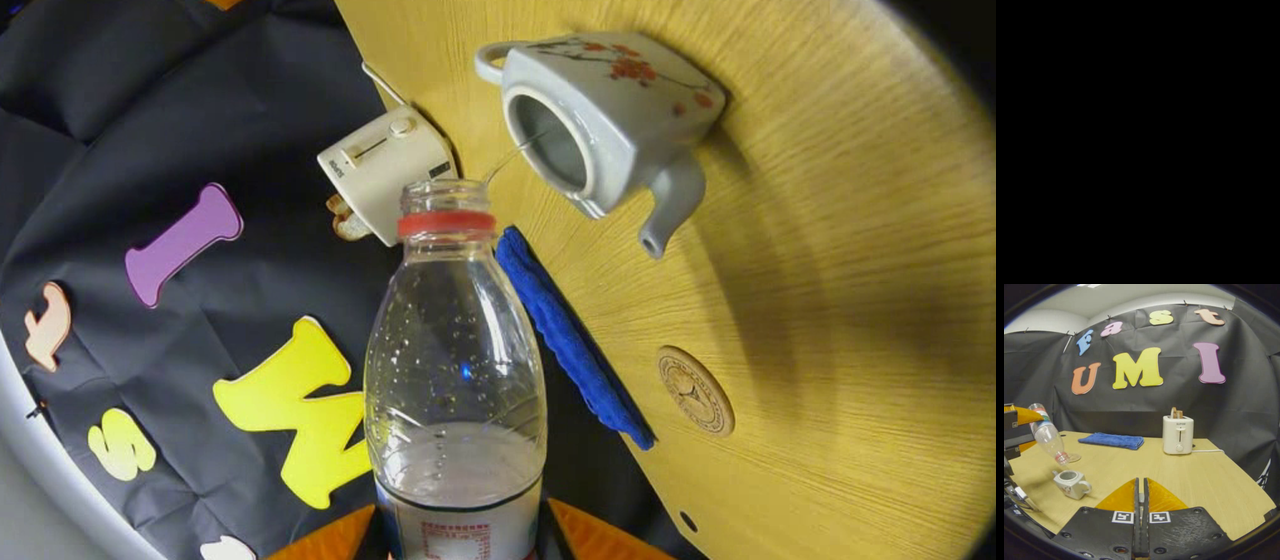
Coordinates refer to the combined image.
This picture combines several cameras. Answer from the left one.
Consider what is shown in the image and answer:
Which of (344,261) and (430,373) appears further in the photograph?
(344,261)

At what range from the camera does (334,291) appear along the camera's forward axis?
0.640 meters

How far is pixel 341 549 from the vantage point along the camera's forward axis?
0.084 meters

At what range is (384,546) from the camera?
0.338 ft

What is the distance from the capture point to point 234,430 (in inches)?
24.36

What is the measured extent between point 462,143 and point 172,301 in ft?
2.150

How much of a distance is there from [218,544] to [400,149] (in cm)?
107.3

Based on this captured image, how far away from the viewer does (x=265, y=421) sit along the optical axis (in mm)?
613

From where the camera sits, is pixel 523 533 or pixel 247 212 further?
pixel 247 212

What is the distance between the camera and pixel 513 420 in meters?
0.097

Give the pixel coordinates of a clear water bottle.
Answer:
[455, 410]

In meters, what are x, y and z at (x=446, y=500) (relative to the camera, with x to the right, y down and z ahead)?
(-0.013, 0.063, 0.088)

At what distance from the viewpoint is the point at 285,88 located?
0.620 m

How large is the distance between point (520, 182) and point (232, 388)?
660 millimetres

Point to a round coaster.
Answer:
(695, 390)

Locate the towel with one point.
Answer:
(575, 340)

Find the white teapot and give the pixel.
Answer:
(606, 125)

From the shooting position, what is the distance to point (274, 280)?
2.070 ft

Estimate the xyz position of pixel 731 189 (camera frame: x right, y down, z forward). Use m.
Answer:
(0.101, -0.049, 0.151)

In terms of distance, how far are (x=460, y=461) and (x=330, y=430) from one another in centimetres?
65.5

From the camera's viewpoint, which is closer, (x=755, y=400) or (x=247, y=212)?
(x=755, y=400)
